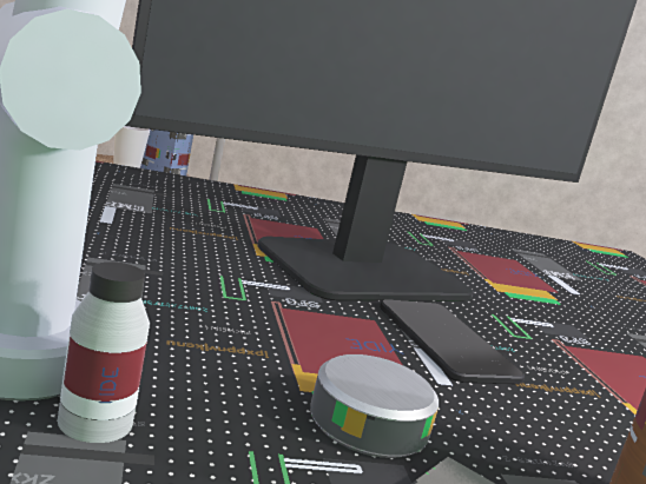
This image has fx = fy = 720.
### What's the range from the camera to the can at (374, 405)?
18.3 inches

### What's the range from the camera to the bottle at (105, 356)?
15.8 inches

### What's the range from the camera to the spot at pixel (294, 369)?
22.3 inches

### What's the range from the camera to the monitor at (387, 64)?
29.8 inches

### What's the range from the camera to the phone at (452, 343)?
26.4 inches

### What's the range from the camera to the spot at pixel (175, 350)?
21.7 inches

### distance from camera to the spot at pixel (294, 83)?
28.0 inches

